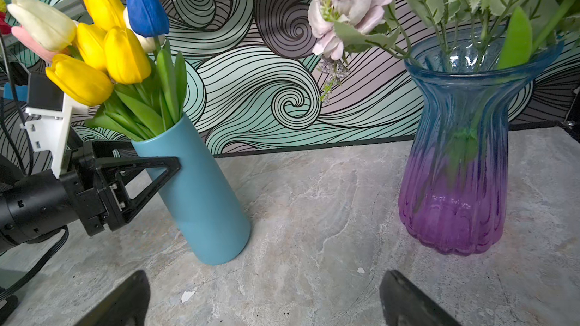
how much further does the gripper need to advance to be level with the small yellow tulip at (129, 69)
Measure in inches. Format: JSON
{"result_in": 6.6}

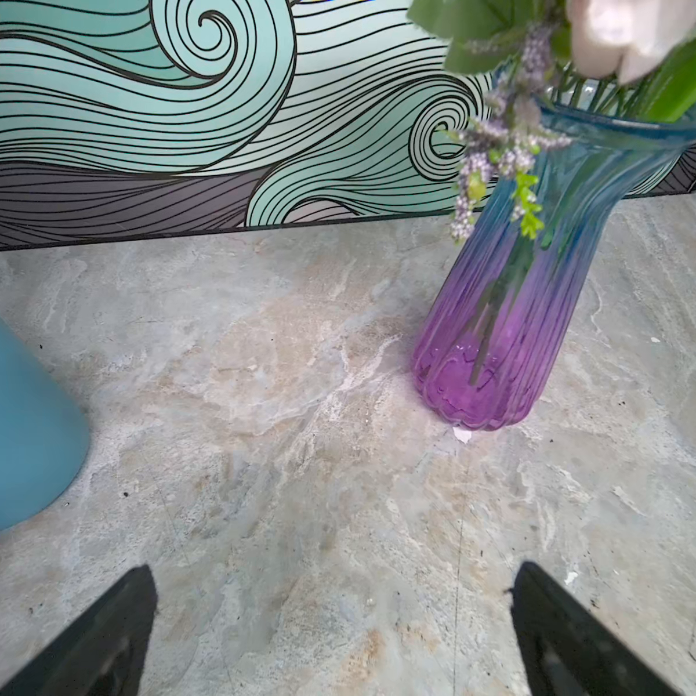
how much further does the gripper need to advance to be level with the vase at (496, 325)
Measure in inches. Format: JSON
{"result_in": 6.7}

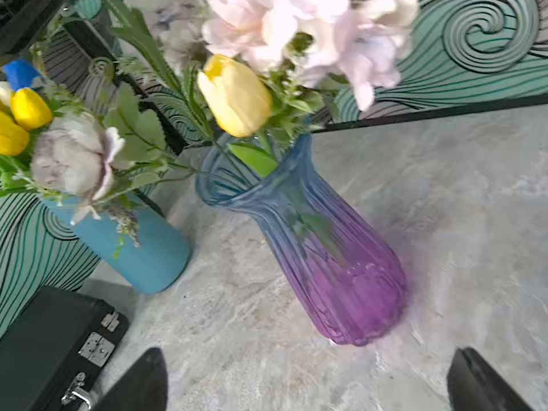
how much further does the gripper need to advance to be level with the purple vase
Measure in inches. Format: JSON
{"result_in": 7.6}

